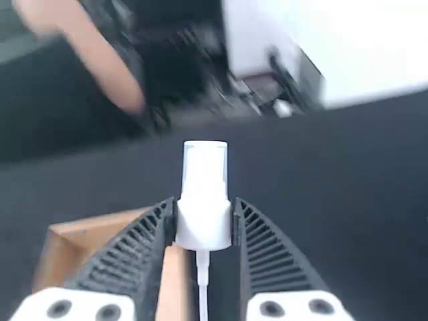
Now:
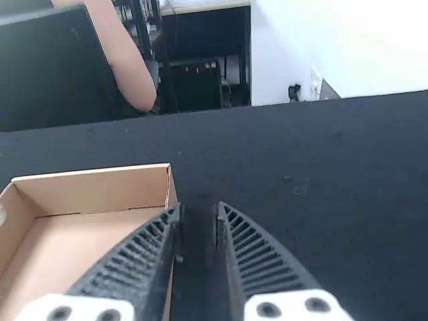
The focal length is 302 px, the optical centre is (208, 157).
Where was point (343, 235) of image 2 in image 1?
[311, 247]
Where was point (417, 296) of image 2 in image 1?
[360, 288]
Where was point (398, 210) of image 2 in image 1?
[349, 223]
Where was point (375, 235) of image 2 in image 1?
[333, 245]
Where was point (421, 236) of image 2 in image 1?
[364, 242]
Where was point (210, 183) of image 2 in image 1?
hidden
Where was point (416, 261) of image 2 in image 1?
[360, 263]
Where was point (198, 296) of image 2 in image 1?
[214, 304]
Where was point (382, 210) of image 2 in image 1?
[337, 223]
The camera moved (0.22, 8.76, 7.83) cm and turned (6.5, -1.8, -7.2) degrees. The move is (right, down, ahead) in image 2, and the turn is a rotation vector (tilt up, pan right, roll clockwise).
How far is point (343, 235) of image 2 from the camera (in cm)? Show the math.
Same point in image 1: (311, 247)
Lens distortion: small
Without the rotation = (311, 247) rotated by (-6.5, 1.8, 7.2) degrees = (312, 301)
Disparity in y = 301 - 235 = 66 px
Pixels from centre = 301 - 157 = 144 px
Depth = (focal length * move down - pixels from centre * move ahead) / disparity = (302 * 8.76 - 144 * 7.83) / 66 = (2645.52 - 1127.52) / 66 = 1518 / 66 = 23.0 cm
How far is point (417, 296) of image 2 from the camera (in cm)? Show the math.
Same point in image 1: (360, 288)
Lens distortion: small
Without the rotation = (360, 288) rotated by (-6.5, 1.8, 7.2) degrees = (361, 354)
Disparity in y = 354 - 296 = 58 px
Pixels from centre = 354 - 157 = 197 px
Depth = (focal length * move down - pixels from centre * move ahead) / disparity = (302 * 8.76 - 197 * 7.83) / 58 = (2645.52 - 1542.51) / 58 = 1103.01 / 58 = 19.0 cm
